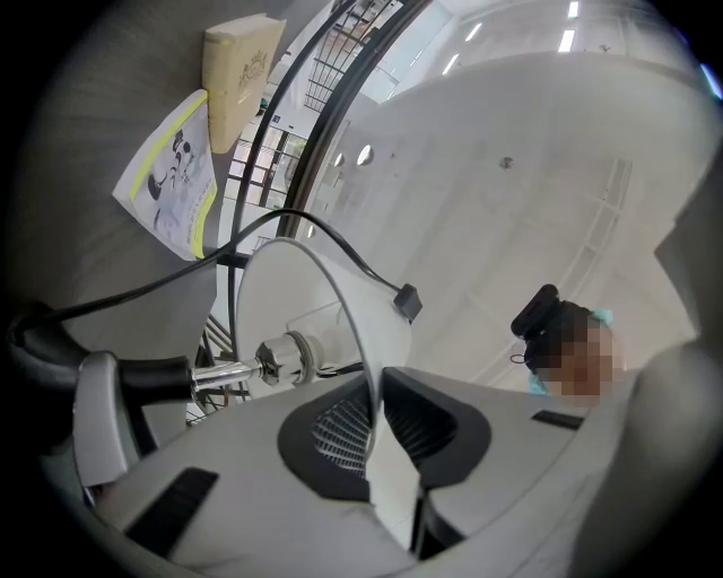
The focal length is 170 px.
How far back from the lens is the spot at pixel (x=423, y=388)?
7.3 centimeters or so.
How far back from the lens is the spot at pixel (x=320, y=404)?
About 6.2 centimeters from the camera.
What's the camera depth reading for the spot at pixel (x=432, y=409)?
It's roughly 6.1 centimeters from the lens.
